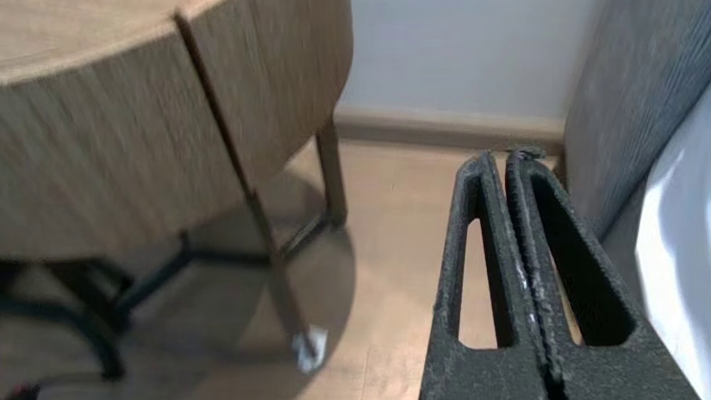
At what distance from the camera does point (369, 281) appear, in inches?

The camera is 39.8 in from point (369, 281).

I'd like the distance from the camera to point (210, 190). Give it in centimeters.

About 38.9 cm.

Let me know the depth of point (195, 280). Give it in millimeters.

Roughly 1013 mm.

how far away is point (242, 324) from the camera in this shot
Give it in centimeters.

The depth is 96.7 cm.

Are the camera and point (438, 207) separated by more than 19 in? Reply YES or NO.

YES

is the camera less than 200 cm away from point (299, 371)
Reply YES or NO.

YES

